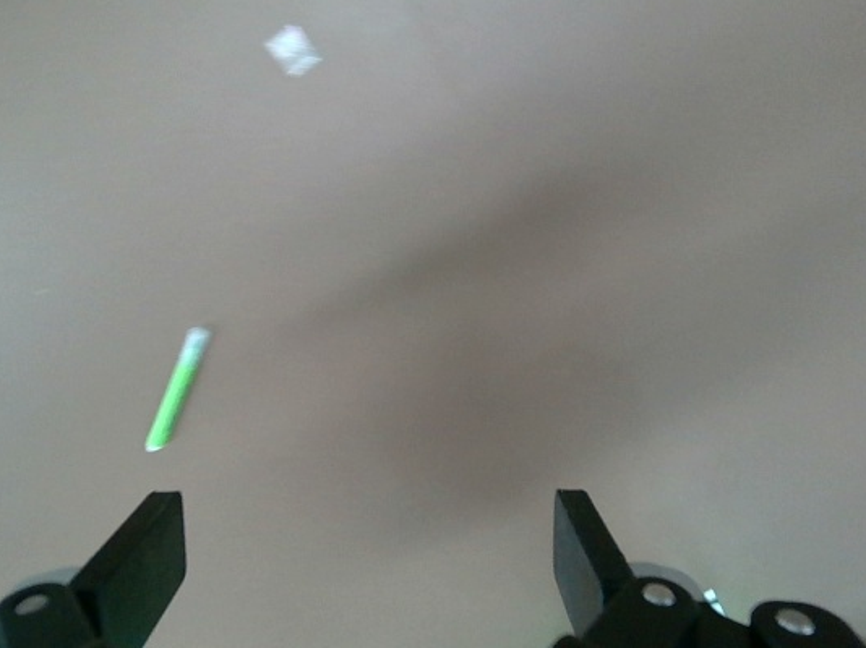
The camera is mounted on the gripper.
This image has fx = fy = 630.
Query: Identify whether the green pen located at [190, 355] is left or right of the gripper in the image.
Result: left
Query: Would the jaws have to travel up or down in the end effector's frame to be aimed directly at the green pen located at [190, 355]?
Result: down
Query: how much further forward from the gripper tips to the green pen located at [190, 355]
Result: 38.5 centimeters
